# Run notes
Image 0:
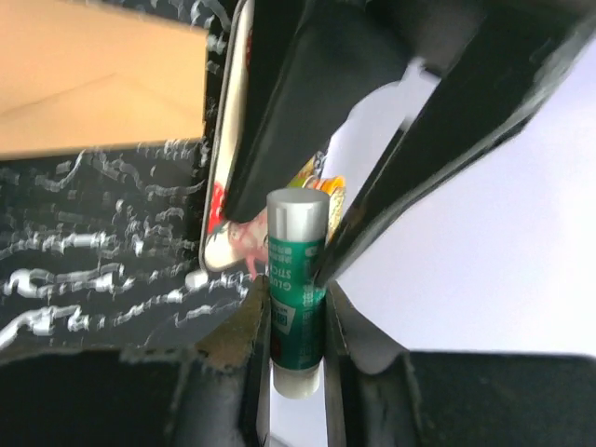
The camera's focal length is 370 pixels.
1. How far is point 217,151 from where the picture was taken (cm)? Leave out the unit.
43.5
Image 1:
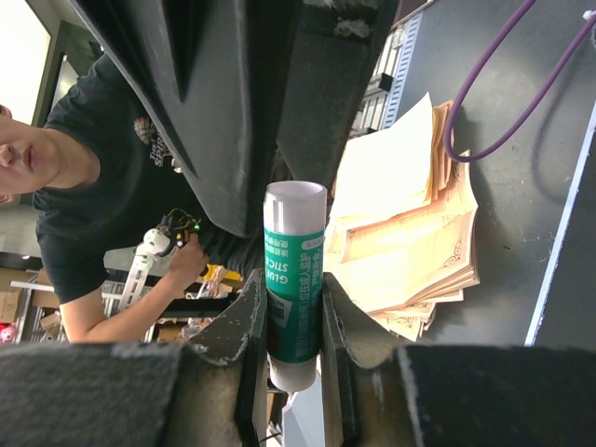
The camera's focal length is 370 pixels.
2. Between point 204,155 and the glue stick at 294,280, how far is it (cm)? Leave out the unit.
4.8
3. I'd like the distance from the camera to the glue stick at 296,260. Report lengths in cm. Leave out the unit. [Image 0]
10.9
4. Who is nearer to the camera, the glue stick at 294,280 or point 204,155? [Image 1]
point 204,155
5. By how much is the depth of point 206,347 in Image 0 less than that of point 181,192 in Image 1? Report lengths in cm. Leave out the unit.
88.9
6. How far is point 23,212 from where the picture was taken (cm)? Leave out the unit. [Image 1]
371.4
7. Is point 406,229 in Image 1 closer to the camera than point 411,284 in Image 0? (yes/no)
Yes
